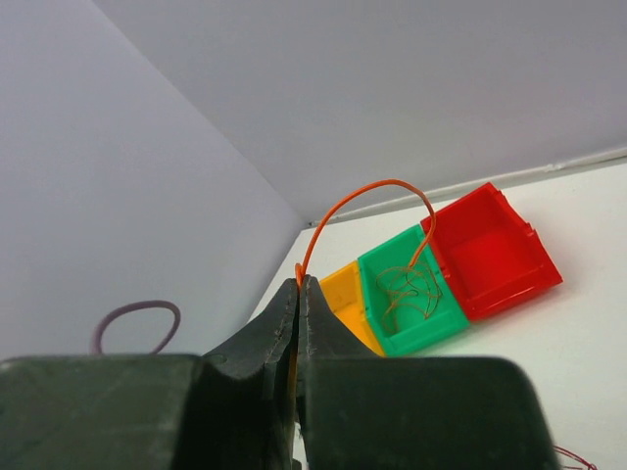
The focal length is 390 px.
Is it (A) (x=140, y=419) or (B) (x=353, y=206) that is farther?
(B) (x=353, y=206)

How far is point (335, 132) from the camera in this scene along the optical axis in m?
0.792

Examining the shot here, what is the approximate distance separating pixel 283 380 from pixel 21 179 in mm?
809

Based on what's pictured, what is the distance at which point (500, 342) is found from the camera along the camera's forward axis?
1.566 ft

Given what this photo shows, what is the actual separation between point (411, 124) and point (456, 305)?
35.3 cm

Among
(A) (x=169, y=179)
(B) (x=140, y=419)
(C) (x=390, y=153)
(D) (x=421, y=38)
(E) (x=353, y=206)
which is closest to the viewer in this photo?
(B) (x=140, y=419)

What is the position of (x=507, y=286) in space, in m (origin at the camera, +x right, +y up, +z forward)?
(0.236, -0.060, 0.472)

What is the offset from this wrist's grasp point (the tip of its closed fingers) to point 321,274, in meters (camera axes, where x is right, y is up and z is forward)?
(0.019, -0.061, 0.695)

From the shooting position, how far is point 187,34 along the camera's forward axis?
0.754 metres

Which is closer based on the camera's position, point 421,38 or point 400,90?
point 421,38

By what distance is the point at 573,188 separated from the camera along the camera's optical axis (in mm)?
564

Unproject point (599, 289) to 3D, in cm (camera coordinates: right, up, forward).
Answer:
(32.8, -6.0, 44.3)

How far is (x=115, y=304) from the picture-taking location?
74.0 centimetres

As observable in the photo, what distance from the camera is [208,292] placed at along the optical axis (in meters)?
0.872

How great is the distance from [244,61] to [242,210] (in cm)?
34.9

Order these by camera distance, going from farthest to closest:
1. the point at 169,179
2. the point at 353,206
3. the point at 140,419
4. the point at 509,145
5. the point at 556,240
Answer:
1. the point at 353,206
2. the point at 169,179
3. the point at 509,145
4. the point at 556,240
5. the point at 140,419

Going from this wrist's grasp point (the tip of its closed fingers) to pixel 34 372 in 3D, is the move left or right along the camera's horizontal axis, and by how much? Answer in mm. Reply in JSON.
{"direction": "left", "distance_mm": 19}

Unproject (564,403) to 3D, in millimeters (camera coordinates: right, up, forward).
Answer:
(253, -169, 388)

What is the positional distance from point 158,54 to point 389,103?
520 millimetres

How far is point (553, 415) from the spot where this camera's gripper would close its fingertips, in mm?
378

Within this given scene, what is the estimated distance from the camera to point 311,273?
2.870 feet

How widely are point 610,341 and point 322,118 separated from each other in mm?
591

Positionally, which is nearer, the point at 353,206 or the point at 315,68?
the point at 315,68

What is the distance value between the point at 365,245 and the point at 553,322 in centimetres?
41.0

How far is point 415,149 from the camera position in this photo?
739 millimetres

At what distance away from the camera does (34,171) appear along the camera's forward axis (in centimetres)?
67.6

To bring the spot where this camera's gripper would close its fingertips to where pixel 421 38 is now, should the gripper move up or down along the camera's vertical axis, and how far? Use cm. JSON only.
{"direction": "up", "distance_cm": 31.5}
